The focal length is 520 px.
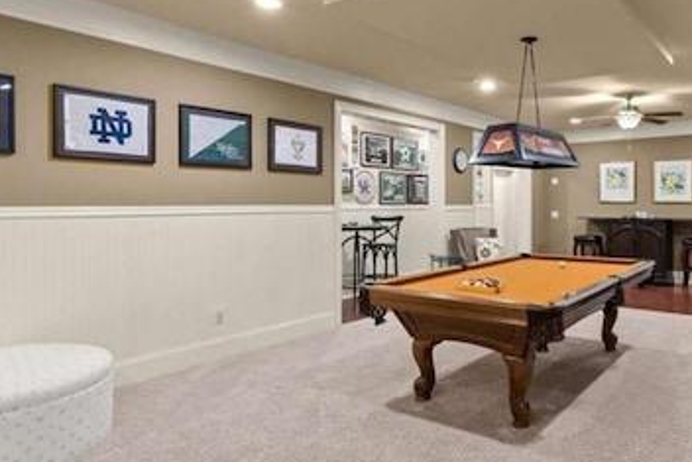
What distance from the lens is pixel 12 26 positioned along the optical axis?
349 centimetres

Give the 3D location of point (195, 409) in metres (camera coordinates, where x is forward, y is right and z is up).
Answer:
(3.49, -0.84, -1.05)

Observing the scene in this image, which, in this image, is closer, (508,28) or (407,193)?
(508,28)

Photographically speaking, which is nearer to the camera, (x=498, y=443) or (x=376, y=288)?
(x=498, y=443)

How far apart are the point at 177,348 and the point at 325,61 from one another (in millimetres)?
2699

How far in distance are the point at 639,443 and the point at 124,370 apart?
10.9 feet

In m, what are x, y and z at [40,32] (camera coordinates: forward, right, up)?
(3.59, -1.82, 1.25)

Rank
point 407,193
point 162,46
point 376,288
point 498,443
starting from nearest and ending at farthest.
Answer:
point 498,443, point 376,288, point 162,46, point 407,193

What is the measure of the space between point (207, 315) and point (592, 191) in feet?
22.9

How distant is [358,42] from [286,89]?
993 millimetres

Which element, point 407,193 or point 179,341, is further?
point 407,193

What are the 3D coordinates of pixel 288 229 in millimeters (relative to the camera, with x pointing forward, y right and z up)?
(5053, -473, 41)

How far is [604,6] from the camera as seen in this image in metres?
2.85

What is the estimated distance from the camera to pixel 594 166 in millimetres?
8582

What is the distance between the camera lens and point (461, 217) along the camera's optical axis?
7.21 meters

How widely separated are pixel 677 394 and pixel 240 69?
4.10 metres

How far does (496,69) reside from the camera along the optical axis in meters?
4.55

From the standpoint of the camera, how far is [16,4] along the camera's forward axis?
3465 millimetres

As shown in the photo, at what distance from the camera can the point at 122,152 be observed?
3.99 metres

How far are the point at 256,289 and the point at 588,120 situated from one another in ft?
18.4

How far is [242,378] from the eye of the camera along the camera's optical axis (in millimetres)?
4013

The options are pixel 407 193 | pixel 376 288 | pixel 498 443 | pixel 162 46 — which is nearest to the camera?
pixel 498 443

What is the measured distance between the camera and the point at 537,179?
910 cm
